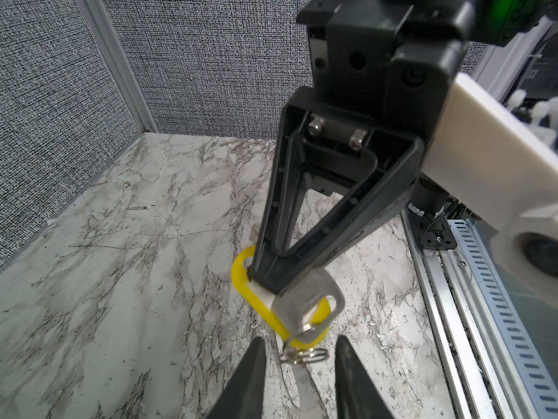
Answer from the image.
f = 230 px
**How far do the arm's fingertips sit from the yellow plastic tag at pixel x=243, y=284, in m? Reply in plain English.**
About 0.033 meters from the yellow plastic tag at pixel x=243, y=284.

